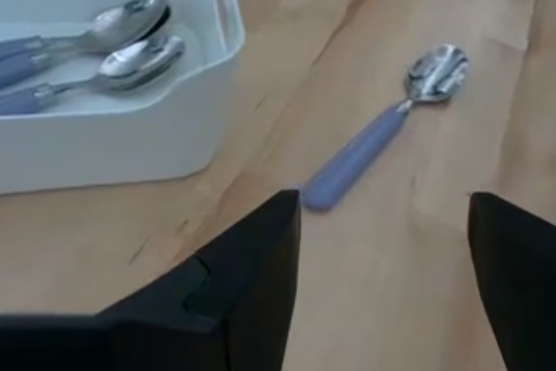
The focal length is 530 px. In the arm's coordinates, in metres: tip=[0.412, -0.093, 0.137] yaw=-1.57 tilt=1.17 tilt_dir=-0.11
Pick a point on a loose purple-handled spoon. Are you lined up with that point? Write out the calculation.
Loose purple-handled spoon: pixel (381, 133)
Where the gripper would land if it went straight down: below the image
Offset right in the image ≈ 0.045 m
Offset up in the image ≈ 0.160 m
Image right, in the arm's axes = (cos(yaw), sin(yaw)) = (cos(-1.57), sin(-1.57)) = (0.001, -1.000)
Image up, in the arm's axes = (-sin(yaw), cos(yaw)) = (1.000, 0.001)
Move = offset right × image right + offset up × image up = 0.045 × (0.001, -1.000) + 0.160 × (1.000, 0.001) = (0.160, -0.045) m
Target = tip + move = (0.412, -0.093) + (0.160, -0.045) = (0.572, -0.138) m
Length of the move = √(0.160² + (-0.045)²) = 0.166 m
Lined up (within 0.02 m)? 0.166 ≥ 0.02, so no
